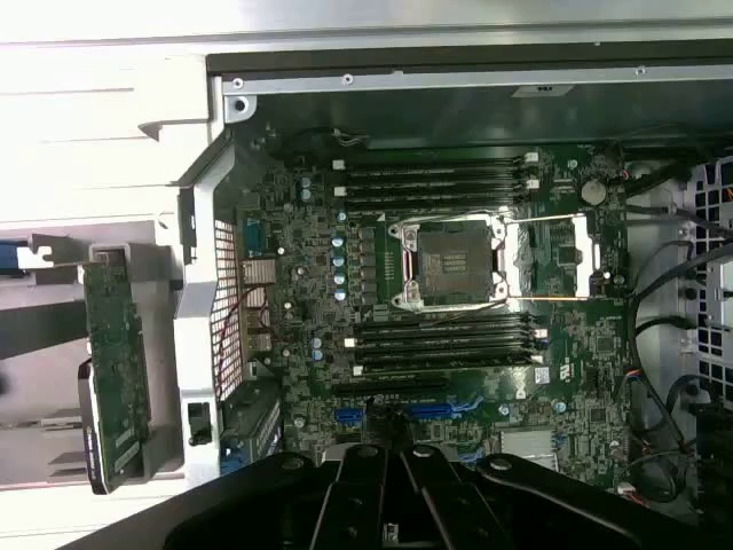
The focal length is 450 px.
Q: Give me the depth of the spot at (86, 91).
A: approx. 36.4 centimeters
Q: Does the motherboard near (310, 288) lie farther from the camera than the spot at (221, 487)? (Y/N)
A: Y
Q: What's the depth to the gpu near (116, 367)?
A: approx. 30.9 centimeters
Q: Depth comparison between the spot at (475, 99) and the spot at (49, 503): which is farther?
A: the spot at (49, 503)
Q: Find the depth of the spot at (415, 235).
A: approx. 35.5 centimeters
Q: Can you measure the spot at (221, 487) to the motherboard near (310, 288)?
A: approx. 26.9 centimeters
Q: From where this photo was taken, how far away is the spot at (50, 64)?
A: approx. 36.3 centimeters
